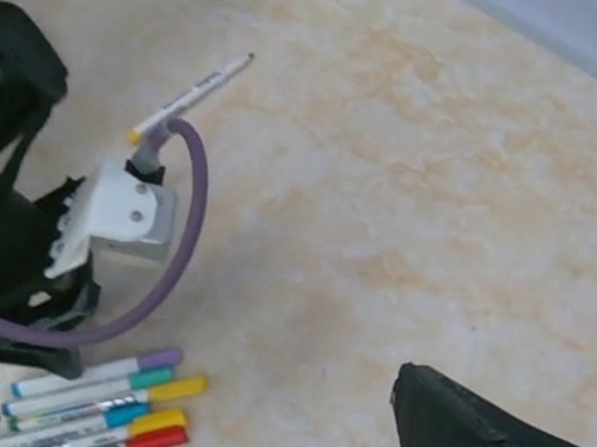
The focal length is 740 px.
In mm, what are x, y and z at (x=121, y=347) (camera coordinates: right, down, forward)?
(-129, 90, 521)

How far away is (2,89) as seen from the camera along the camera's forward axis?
1.114 feet

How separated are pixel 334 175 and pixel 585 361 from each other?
0.742 ft

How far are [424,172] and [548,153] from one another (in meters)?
0.099

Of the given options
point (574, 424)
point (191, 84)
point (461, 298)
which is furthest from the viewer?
point (191, 84)

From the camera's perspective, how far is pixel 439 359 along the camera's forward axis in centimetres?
52.1

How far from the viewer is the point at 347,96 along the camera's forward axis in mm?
630

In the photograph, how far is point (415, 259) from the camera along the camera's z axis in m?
0.558

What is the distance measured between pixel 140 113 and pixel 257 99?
0.328 ft

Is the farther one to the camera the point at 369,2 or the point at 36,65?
the point at 369,2

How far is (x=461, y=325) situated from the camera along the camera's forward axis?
0.533m

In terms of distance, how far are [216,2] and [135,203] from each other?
1.168ft

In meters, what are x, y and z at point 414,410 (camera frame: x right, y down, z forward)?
(0.021, 0.035, 0.137)

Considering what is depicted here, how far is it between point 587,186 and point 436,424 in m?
0.509

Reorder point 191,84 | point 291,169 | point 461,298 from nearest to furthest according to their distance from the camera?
1. point 461,298
2. point 291,169
3. point 191,84

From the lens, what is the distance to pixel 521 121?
61.8cm

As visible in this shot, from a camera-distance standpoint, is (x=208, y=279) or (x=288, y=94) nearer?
(x=208, y=279)

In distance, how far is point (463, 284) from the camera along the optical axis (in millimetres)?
548

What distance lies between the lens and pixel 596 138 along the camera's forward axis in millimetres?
611

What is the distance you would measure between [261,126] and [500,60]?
0.211m

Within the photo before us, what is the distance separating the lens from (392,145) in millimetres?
606

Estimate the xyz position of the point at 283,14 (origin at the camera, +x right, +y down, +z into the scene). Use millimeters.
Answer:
(-16, -186, 673)

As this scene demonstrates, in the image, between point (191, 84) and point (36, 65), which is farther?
point (191, 84)
